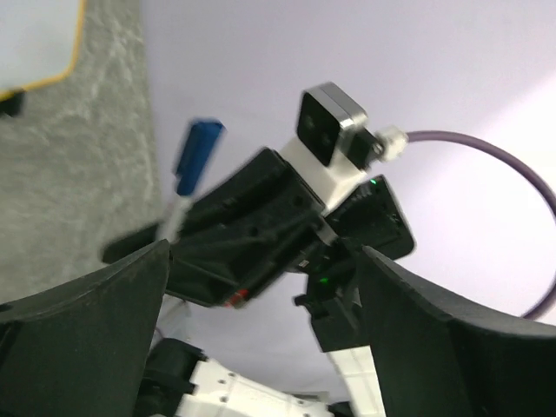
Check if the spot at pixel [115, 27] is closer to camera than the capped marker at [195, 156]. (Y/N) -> N
